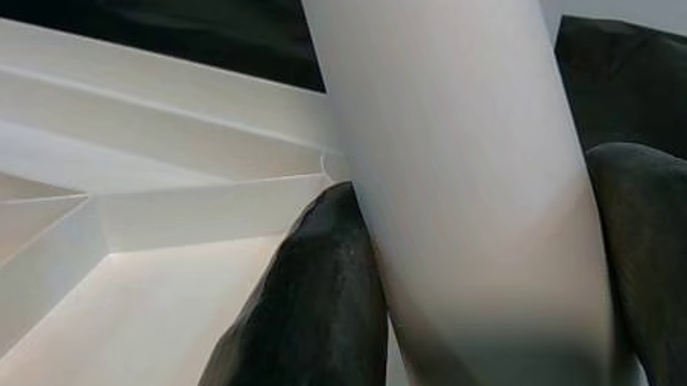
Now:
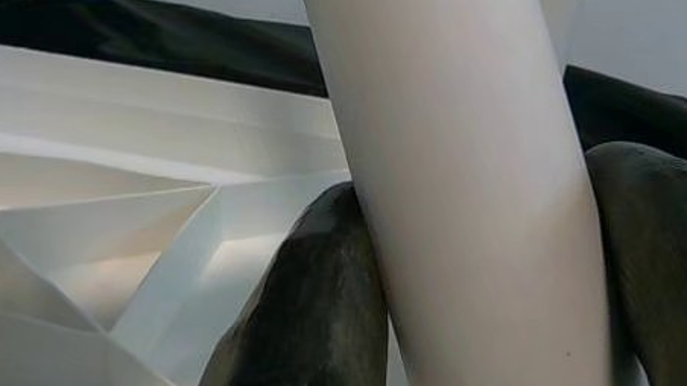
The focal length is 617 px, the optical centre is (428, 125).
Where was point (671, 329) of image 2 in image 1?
on the gripper
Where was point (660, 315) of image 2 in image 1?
on the gripper
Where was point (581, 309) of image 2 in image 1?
moved
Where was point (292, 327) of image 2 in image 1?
on the gripper
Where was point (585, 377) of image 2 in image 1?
moved
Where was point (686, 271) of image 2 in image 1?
on the gripper
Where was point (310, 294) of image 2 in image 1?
on the gripper
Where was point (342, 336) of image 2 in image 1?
on the gripper
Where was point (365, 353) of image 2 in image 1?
on the gripper
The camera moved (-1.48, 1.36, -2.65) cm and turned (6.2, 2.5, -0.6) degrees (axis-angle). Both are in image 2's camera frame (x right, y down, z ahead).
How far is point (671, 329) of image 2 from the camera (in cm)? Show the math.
In image 1: it moves with the camera, so can't triangulate
Depth ≈ 6.2 cm
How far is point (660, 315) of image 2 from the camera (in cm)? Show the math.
In image 1: it moves with the camera, so can't triangulate
Depth ≈ 6.5 cm
